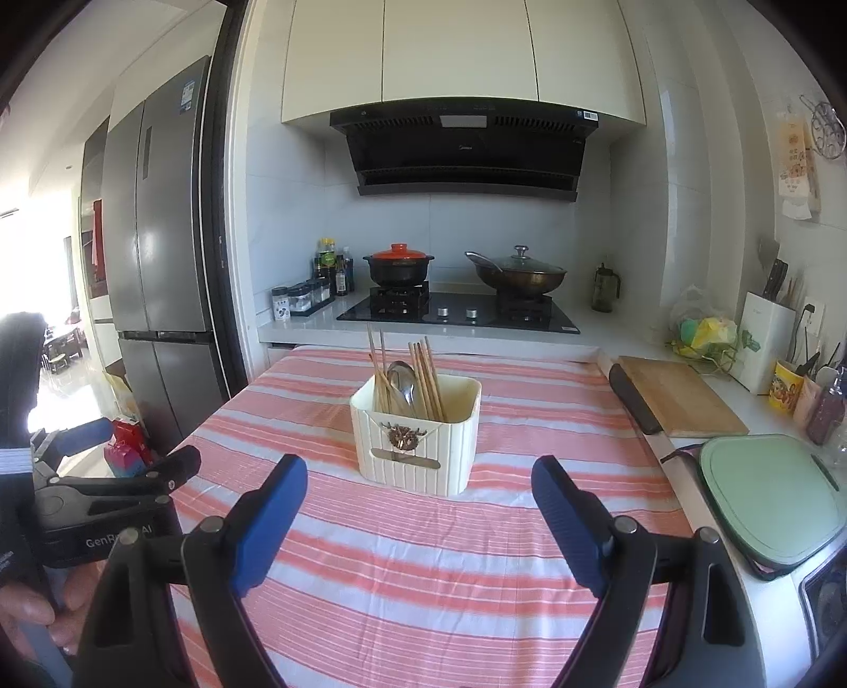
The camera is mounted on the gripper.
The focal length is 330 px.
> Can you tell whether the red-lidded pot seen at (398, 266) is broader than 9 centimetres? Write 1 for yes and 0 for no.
1
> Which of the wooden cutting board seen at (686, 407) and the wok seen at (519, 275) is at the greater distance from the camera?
The more distant is the wok.
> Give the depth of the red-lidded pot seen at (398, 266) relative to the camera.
105.0 centimetres, roughly.
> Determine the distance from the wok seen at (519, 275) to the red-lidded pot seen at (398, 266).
That's roughly 39.6 centimetres.
